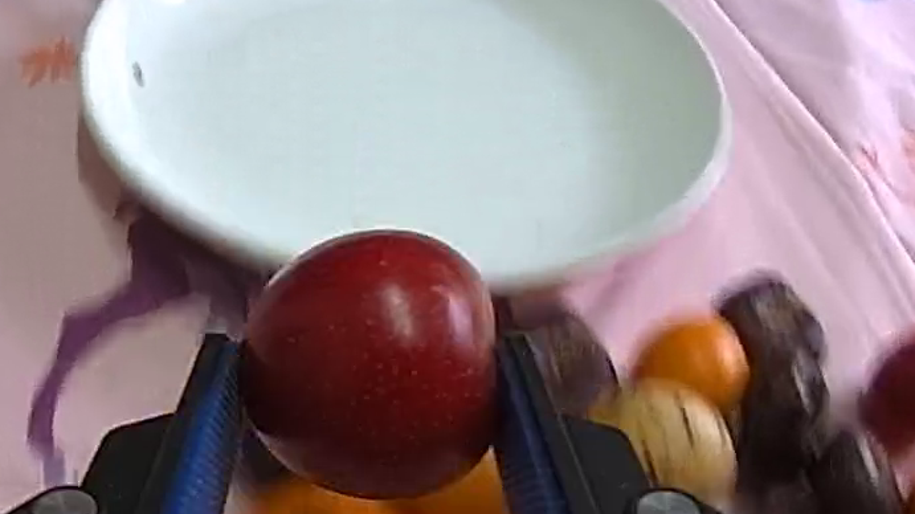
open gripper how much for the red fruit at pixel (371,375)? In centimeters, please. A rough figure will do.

4 cm.

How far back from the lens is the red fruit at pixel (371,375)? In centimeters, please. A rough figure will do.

11 cm.

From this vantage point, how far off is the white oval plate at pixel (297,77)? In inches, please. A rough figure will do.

14 in.

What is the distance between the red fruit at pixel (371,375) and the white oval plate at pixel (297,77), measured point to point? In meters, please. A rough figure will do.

0.25 m.

